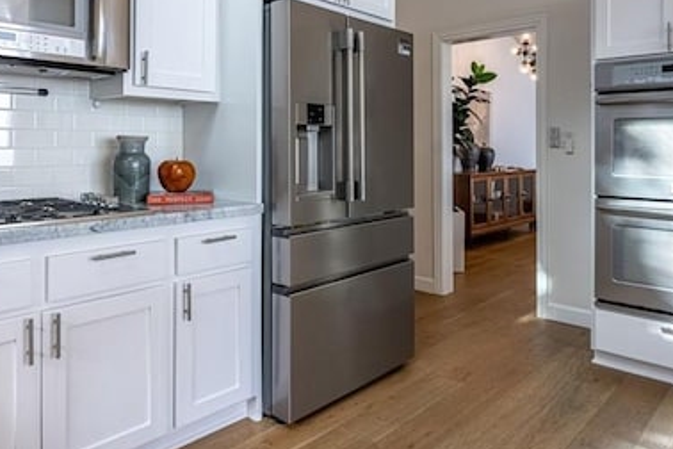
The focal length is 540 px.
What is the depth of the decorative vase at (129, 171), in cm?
238.1
